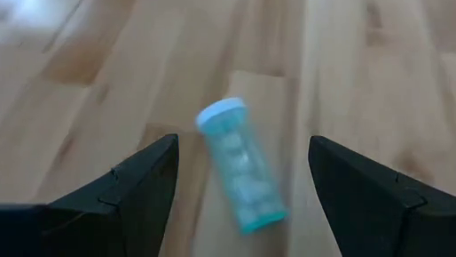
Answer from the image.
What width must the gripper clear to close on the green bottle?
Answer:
Around 2.7 centimetres.
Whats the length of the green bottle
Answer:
Around 6.5 centimetres.
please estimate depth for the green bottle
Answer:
Around 14.5 centimetres.
